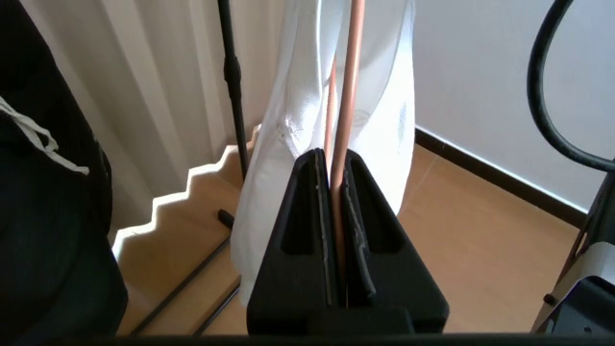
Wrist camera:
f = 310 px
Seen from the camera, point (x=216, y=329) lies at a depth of 1.05 m.
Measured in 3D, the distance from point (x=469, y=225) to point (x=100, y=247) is 1.34 m.
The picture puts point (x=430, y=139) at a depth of 1.55 m.
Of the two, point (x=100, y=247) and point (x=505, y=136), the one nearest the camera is point (x=100, y=247).
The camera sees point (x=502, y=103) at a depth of 1.21 m.
